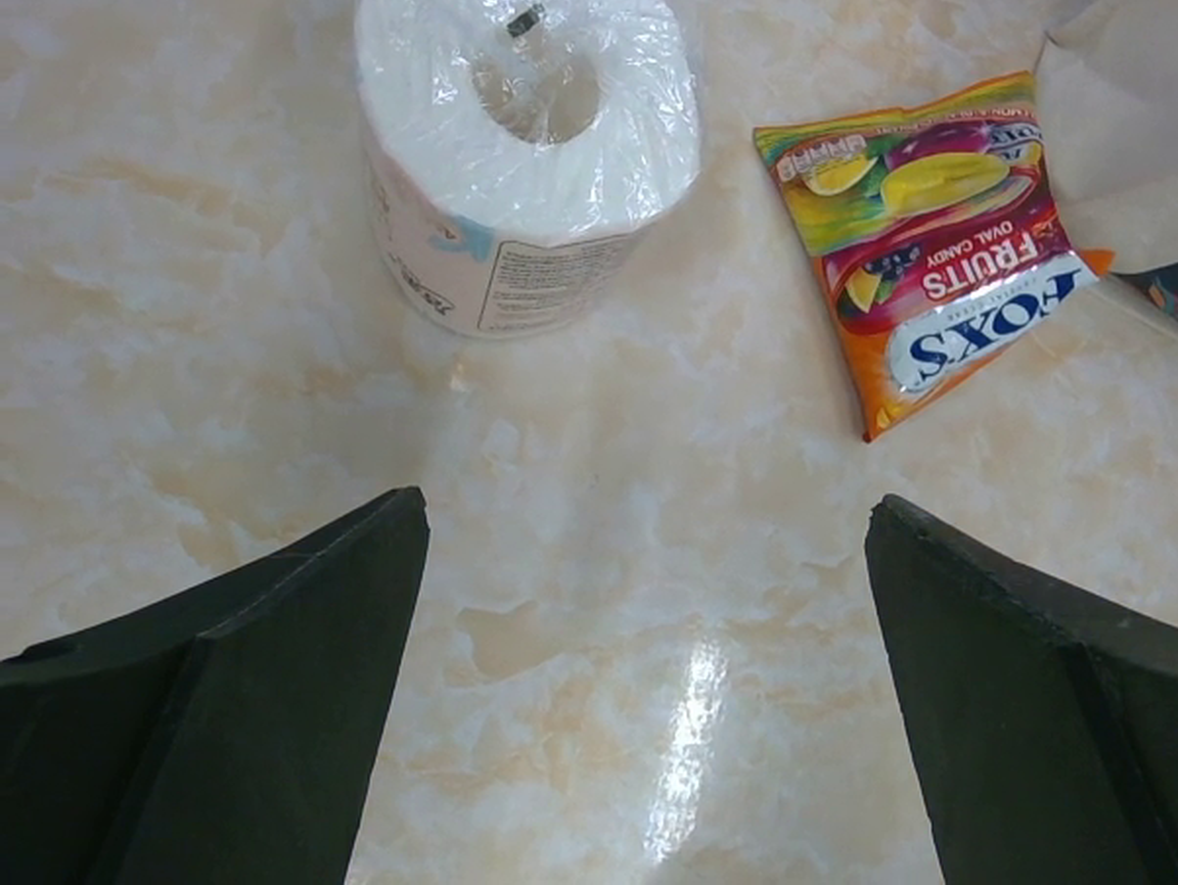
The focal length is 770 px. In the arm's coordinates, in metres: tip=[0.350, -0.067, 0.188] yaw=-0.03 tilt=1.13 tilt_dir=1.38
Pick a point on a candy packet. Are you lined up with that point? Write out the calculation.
Candy packet: at (924, 214)
Spot straight below the gripper: (510, 556)
Offset right in the image ~ 0.164 m
Offset up in the image ~ 0.147 m
Image right, in the arm's axes = (cos(yaw), sin(yaw)) = (cos(-0.03), sin(-0.03)) = (1.000, -0.030)
Image up, in the arm's axes = (-sin(yaw), cos(yaw)) = (0.030, 1.000)
Move = offset right * image right + offset up * image up = 0.164 * (1.000, -0.030) + 0.147 * (0.030, 1.000) = (0.168, 0.142) m
Goal = tip + move = (0.350, -0.067) + (0.168, 0.142) = (0.518, 0.075) m
Distance to move = sqrt(0.168**2 + 0.142**2) = 0.220 m
Lined up (within 0.02 m)? 0.220 >= 0.02, so no
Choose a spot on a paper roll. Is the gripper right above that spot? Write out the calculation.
Paper roll: at (529, 87)
Spot straight below the gripper: (510, 556)
Offset right in the image ~ -0.018 m (measured in the arm's xy plane; from this camera angle, the point appears right of the landing spot)
Offset up in the image ~ 0.130 m
Image right, in the arm's axes = (cos(yaw), sin(yaw)) = (cos(-0.03), sin(-0.03)) = (1.000, -0.030)
Image up, in the arm's axes = (-sin(yaw), cos(yaw)) = (0.030, 1.000)
Move = offset right * image right + offset up * image up = -0.018 * (1.000, -0.030) + 0.130 * (0.030, 1.000) = (-0.014, 0.131) m
Goal = tip + move = (0.350, -0.067) + (-0.014, 0.131) = (0.336, 0.064) m
Distance to move = sqrt((-0.014)**2 + 0.131**2) = 0.132 m
Lined up (within 0.02 m)? 0.132 >= 0.02, so no
